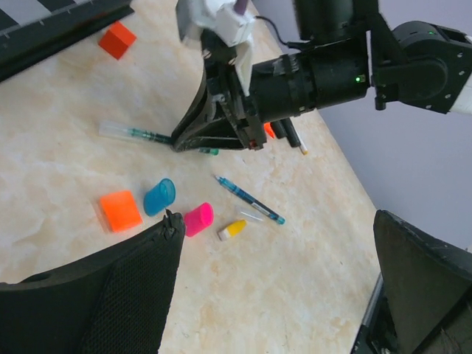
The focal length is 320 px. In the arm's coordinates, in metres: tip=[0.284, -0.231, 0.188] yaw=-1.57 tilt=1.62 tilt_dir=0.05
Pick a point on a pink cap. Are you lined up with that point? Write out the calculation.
Pink cap: pixel (198, 218)
Spot straight below the gripper: (114, 316)
Error right in the picture ≈ 0.036 m
Error up in the picture ≈ 0.096 m
Picture right, in the arm's axes = (cos(yaw), sin(yaw)) = (cos(-1.57), sin(-1.57)) = (0.001, -1.000)
Picture up, in the arm's axes = (-sin(yaw), cos(yaw)) = (1.000, 0.001)
Move = error right · picture right + error up · picture up = 0.036 · (0.001, -1.000) + 0.096 · (1.000, 0.001) = (0.096, -0.036) m
Target = tip + move = (0.284, -0.231) + (0.096, -0.036) = (0.380, -0.267) m
Distance to move = √(0.096² + (-0.036)²) = 0.103 m
Lined up (within 0.02 m)? 0.103 ≥ 0.02, so no
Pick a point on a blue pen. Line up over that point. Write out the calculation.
Blue pen: pixel (249, 200)
Spot straight below the gripper: (114, 316)
Error right in the picture ≈ 0.111 m
Error up in the picture ≈ 0.177 m
Picture right, in the arm's axes = (cos(yaw), sin(yaw)) = (cos(-1.57), sin(-1.57)) = (0.001, -1.000)
Picture up, in the arm's axes = (-sin(yaw), cos(yaw)) = (1.000, 0.001)
Move = error right · picture right + error up · picture up = 0.111 · (0.001, -1.000) + 0.177 · (1.000, 0.001) = (0.177, -0.111) m
Target = tip + move = (0.284, -0.231) + (0.177, -0.111) = (0.461, -0.342) m
Distance to move = √(0.177² + (-0.111)²) = 0.209 m
Lined up already (within 0.02 m)? 0.209 ≥ 0.02, so no
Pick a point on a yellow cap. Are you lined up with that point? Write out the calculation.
Yellow cap: pixel (232, 229)
Spot straight below the gripper: (114, 316)
Error right in the picture ≈ 0.088 m
Error up in the picture ≈ 0.117 m
Picture right, in the arm's axes = (cos(yaw), sin(yaw)) = (cos(-1.57), sin(-1.57)) = (0.001, -1.000)
Picture up, in the arm's axes = (-sin(yaw), cos(yaw)) = (1.000, 0.001)
Move = error right · picture right + error up · picture up = 0.088 · (0.001, -1.000) + 0.117 · (1.000, 0.001) = (0.117, -0.088) m
Target = tip + move = (0.284, -0.231) + (0.117, -0.088) = (0.401, -0.319) m
Distance to move = √(0.117² + (-0.088)²) = 0.146 m
Lined up (within 0.02 m)? 0.146 ≥ 0.02, so no
